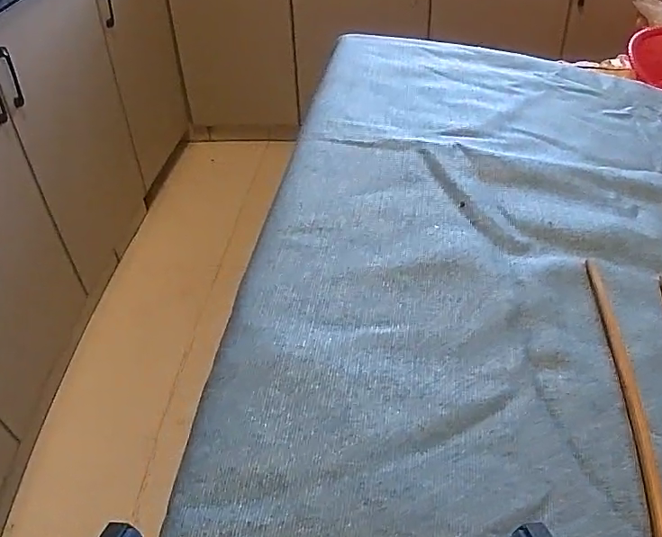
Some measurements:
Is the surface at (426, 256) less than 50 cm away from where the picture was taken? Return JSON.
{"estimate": true}
